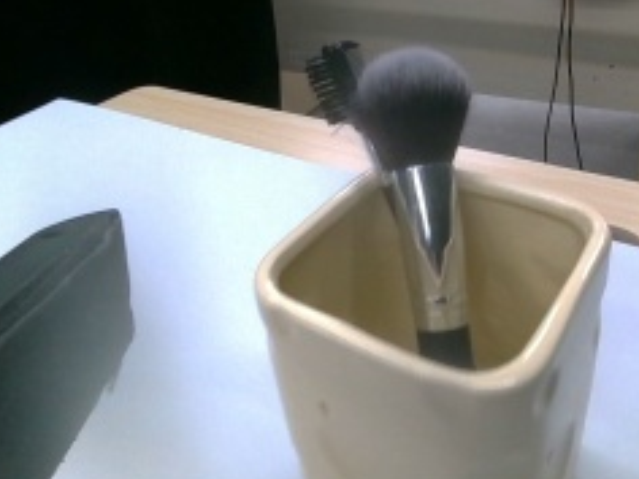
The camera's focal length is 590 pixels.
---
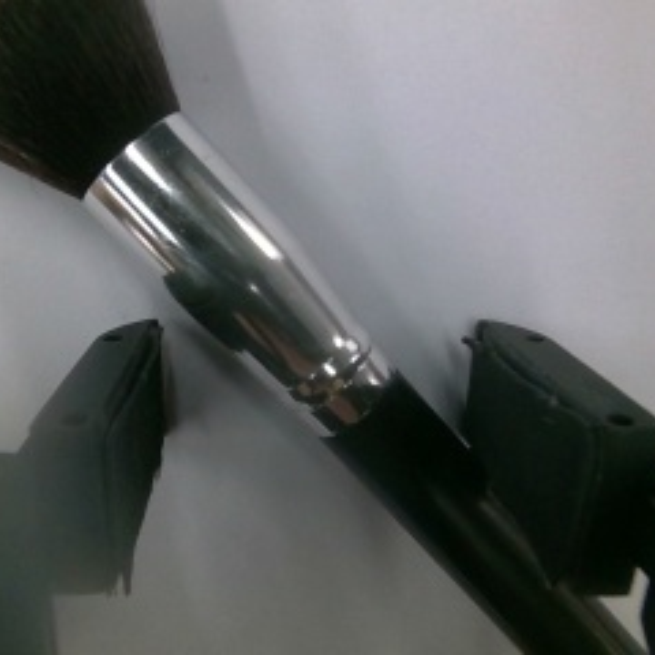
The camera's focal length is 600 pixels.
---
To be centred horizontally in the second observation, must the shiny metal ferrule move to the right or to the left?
right
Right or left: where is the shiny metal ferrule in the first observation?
right
